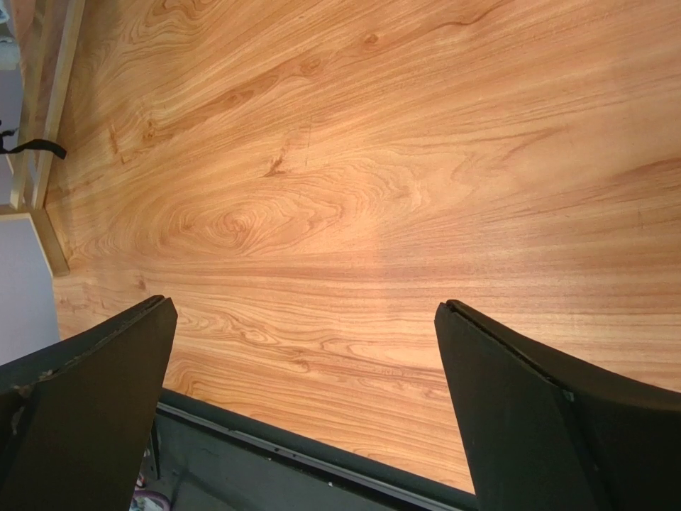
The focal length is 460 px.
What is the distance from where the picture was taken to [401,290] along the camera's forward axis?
0.275m

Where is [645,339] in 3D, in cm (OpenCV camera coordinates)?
(12.6, 3.5, 19.9)

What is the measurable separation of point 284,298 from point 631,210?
0.226 m

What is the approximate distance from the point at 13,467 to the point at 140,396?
0.171 ft

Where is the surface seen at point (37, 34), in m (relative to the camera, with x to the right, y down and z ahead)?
(-0.370, -0.270, 0.524)

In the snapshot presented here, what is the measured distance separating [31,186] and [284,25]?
582mm

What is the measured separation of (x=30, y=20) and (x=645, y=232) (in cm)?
64.1

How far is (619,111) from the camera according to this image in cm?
19.4

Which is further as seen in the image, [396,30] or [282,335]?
[282,335]

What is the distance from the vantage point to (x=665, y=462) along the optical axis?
58 mm

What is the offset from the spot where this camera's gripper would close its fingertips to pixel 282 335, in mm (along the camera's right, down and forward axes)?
(-33, 45, 203)

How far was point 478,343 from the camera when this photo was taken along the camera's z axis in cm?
11.6

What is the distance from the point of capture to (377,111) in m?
0.269

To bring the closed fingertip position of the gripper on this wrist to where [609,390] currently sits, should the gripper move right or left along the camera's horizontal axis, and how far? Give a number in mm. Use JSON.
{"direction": "right", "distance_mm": 57}

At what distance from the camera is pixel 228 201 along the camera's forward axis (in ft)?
1.231

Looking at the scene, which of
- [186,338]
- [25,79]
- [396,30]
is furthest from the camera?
[25,79]

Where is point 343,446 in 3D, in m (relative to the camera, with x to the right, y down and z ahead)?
(0.002, 0.134, 0.323)

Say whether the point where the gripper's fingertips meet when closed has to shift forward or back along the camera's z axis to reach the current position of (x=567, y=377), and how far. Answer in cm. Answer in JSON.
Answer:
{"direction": "back", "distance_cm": 6.3}

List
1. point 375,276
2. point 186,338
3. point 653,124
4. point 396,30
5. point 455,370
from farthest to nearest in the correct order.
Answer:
point 186,338 > point 375,276 > point 396,30 > point 653,124 > point 455,370

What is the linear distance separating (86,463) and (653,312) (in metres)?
0.209

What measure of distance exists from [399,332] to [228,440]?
23.8 cm

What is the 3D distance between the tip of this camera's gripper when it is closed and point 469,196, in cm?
12.9

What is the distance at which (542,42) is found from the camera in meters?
0.209

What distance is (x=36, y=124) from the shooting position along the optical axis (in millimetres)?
598

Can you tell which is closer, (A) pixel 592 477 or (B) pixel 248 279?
(A) pixel 592 477

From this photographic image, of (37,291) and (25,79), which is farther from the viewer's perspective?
(37,291)

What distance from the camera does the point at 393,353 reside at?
0.933 feet
